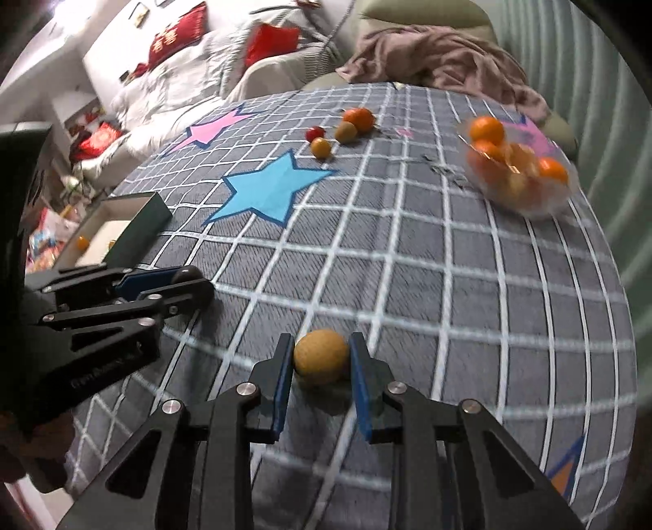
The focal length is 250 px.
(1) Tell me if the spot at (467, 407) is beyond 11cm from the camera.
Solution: no
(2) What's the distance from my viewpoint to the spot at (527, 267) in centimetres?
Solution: 13.2cm
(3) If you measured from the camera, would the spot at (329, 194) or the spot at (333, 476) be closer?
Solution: the spot at (333, 476)
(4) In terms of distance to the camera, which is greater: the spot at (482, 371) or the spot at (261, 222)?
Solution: the spot at (261, 222)
